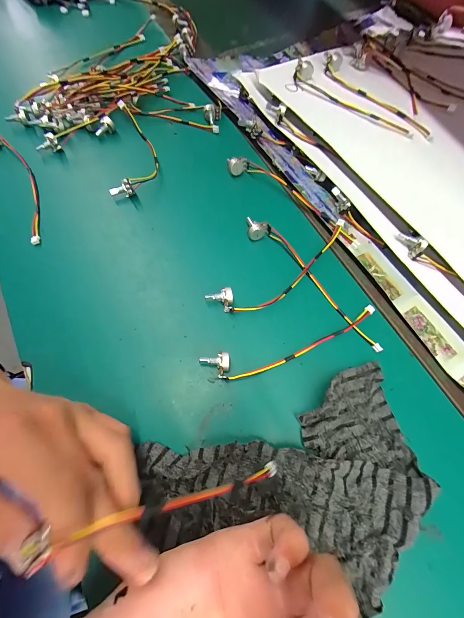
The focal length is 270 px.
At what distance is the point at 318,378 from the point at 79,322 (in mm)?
221

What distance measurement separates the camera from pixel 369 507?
19.3 cm

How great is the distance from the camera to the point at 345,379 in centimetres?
22.4

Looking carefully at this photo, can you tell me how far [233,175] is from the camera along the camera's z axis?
0.313 m

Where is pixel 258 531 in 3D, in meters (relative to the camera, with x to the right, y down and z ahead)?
(0.014, 0.120, 0.148)

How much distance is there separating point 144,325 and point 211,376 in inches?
2.98

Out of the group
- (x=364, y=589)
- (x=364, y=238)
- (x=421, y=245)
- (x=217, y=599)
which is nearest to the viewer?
(x=217, y=599)

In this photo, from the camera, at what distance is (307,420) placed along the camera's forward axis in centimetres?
20.5

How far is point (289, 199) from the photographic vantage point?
0.305 m

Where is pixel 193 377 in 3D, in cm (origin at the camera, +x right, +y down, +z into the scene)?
(-3.2, 5.8, 23.0)

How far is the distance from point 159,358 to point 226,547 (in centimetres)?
13.7

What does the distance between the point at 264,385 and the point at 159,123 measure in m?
0.350

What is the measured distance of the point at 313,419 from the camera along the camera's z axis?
204 millimetres

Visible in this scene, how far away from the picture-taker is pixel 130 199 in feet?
0.971

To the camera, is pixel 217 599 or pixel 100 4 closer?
pixel 217 599

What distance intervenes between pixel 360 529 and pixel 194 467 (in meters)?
0.121

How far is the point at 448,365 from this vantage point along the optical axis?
0.235 metres

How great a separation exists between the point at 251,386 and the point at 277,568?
119 millimetres

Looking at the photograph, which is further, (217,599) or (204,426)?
(204,426)

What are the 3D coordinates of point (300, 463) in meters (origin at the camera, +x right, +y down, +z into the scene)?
(0.050, 0.113, 0.200)

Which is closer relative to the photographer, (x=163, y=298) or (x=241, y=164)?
(x=163, y=298)

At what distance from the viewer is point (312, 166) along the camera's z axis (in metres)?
0.301

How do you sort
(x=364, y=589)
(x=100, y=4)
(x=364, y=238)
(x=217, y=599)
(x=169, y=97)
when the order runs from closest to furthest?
(x=217, y=599), (x=364, y=589), (x=364, y=238), (x=169, y=97), (x=100, y=4)
